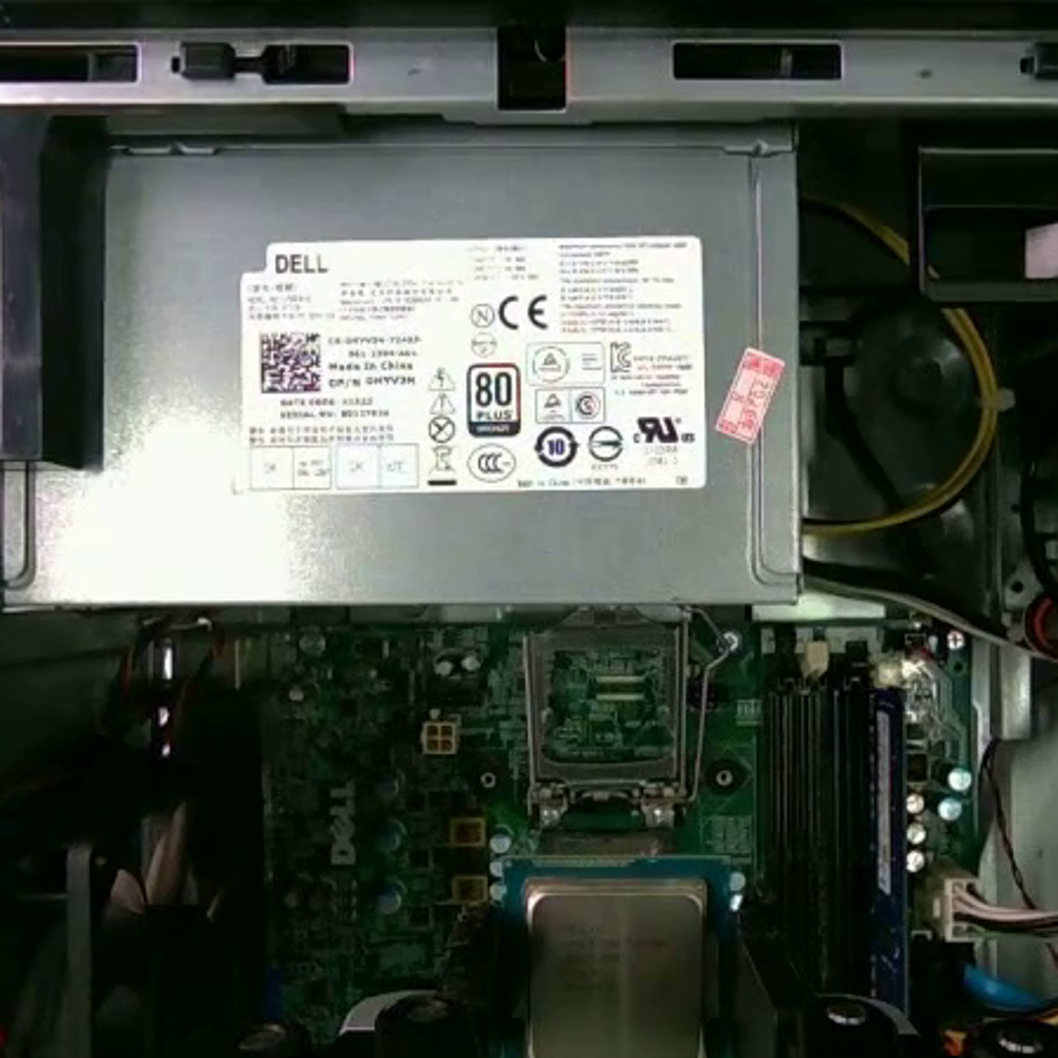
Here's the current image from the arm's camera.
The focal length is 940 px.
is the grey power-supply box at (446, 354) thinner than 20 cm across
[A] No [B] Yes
B
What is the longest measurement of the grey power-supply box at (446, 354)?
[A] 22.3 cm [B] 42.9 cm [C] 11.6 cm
C
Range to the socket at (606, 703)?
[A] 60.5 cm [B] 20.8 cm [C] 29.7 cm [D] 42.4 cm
C
